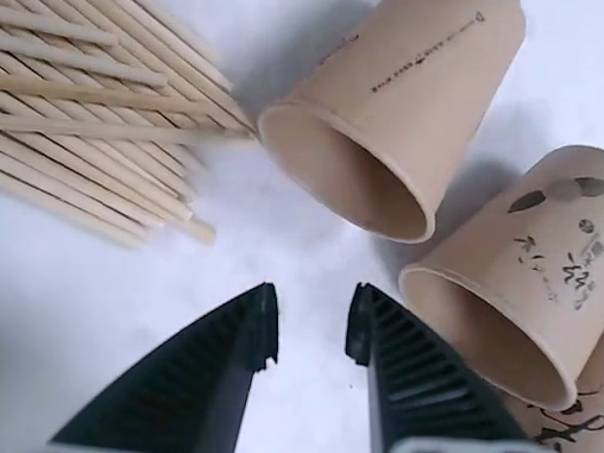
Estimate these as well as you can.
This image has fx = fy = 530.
In camera coordinates, pixel (45, 157) has a depth of 0.203 m.
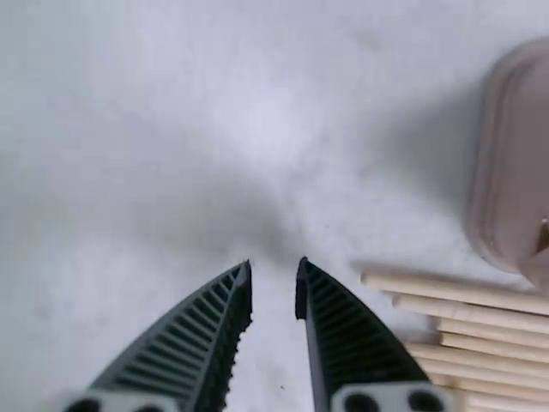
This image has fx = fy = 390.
In camera coordinates, pixel (451, 385) has a depth of 0.141 m.
